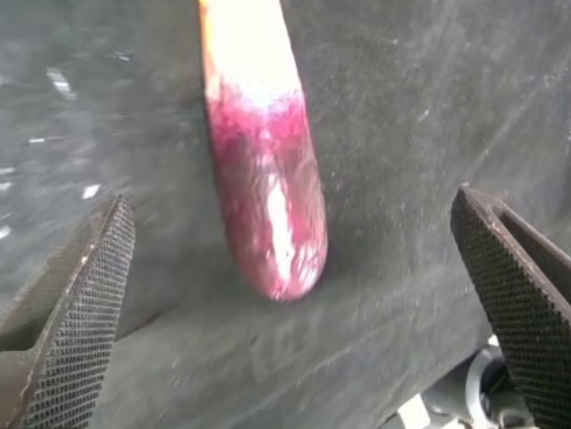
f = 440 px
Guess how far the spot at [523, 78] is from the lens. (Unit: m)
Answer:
about 0.327 m
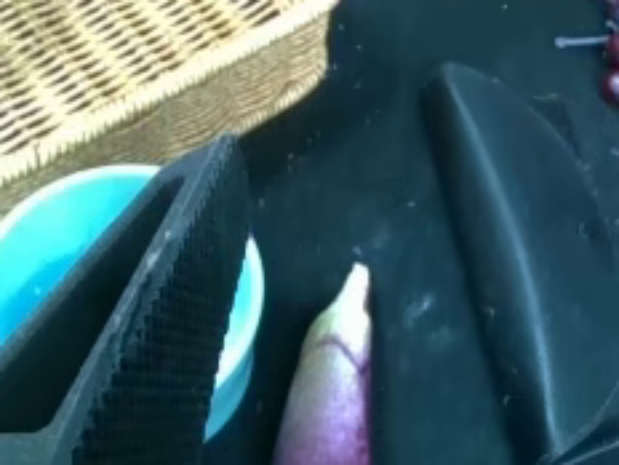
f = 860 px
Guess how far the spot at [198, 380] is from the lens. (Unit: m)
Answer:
about 0.110 m
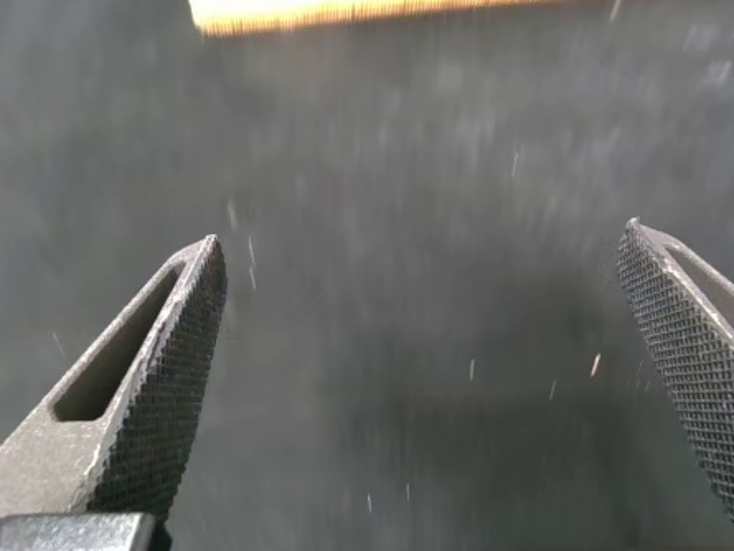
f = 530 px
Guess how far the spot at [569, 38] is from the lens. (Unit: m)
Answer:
about 0.363 m
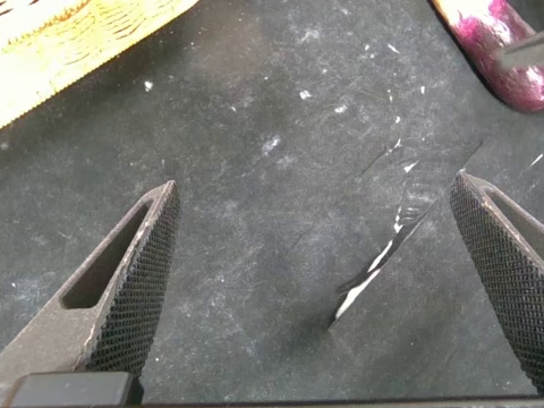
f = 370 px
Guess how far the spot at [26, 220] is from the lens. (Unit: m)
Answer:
about 0.220 m
